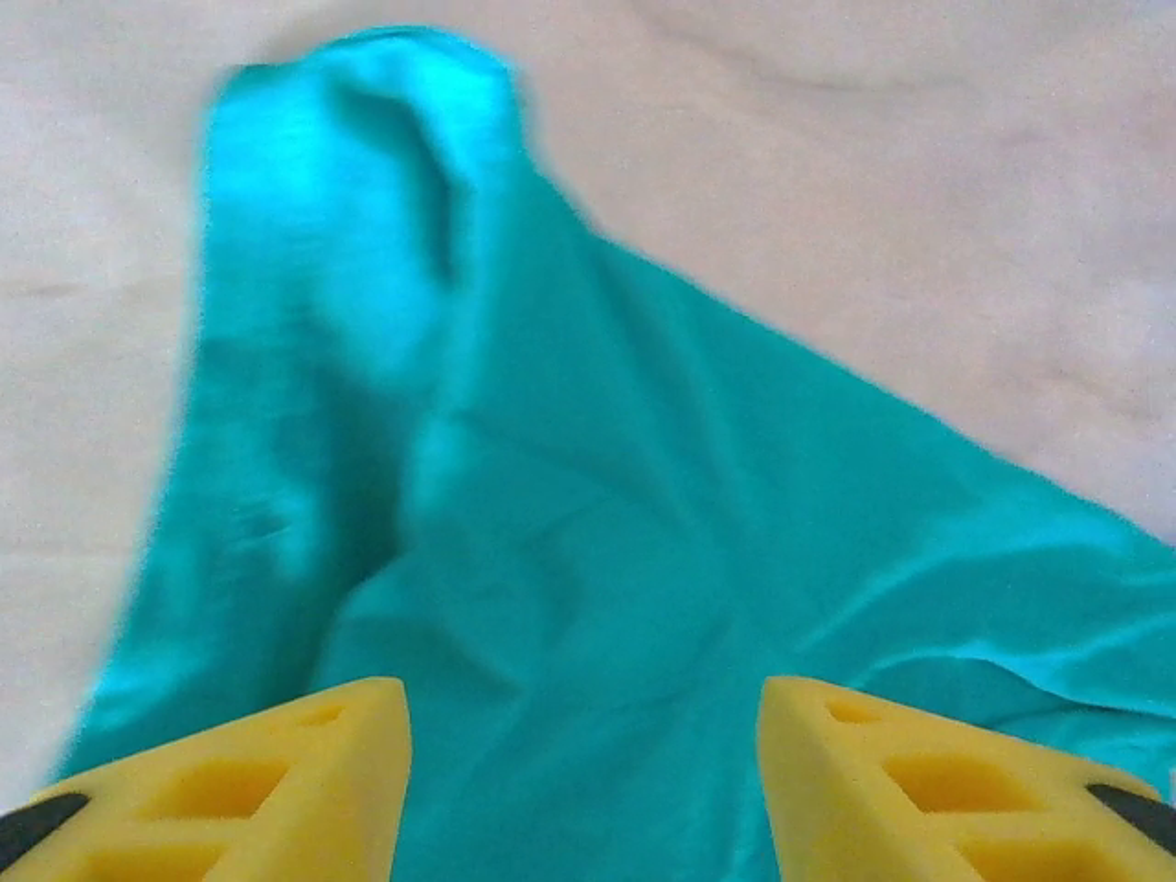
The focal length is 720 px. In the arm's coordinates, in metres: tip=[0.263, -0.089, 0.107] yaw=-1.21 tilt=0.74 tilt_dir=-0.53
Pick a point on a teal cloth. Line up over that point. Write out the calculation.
Teal cloth: at (491, 467)
Where the gripper would land: (369, 598)
Error right in the picture ≈ 0.033 m
Error up in the picture ≈ 0.027 m
Picture right, in the arm's axes = (cos(yaw), sin(yaw)) = (cos(-1.21), sin(-1.21)) = (0.353, -0.936)
Picture up, in the arm's axes = (-sin(yaw), cos(yaw)) = (0.936, 0.353)
Move = error right × picture right + error up × picture up = 0.033 × (0.353, -0.936) + 0.027 × (0.936, 0.353) = (0.037, -0.021) m
New position = tip + move = (0.263, -0.089) + (0.037, -0.021) = (0.300, -0.110) m
Distance to move = √(0.037² + (-0.021)²) = 0.043 m
Lined up to begin with (within 0.02 m)? 0.043 ≥ 0.02, so no
